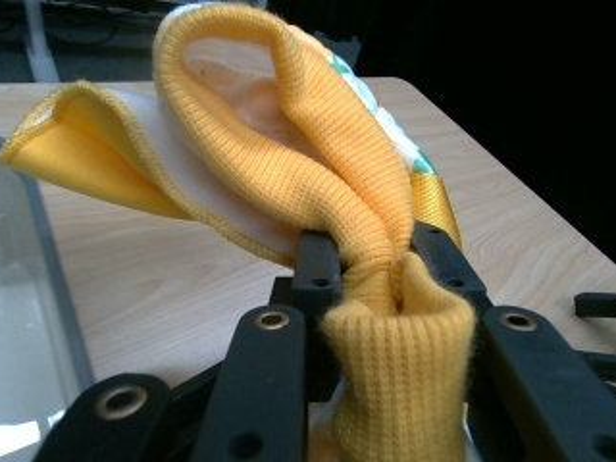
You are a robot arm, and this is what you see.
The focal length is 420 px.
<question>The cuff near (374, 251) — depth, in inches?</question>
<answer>3.6 in.</answer>
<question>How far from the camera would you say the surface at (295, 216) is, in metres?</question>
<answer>0.100 m.</answer>
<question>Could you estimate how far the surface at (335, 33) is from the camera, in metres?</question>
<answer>2.401 m.</answer>
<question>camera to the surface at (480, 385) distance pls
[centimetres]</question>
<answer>7.1 cm.</answer>
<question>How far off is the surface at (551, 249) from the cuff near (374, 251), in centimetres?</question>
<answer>42.8 cm.</answer>
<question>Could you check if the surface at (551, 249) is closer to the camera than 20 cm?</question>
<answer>No.</answer>
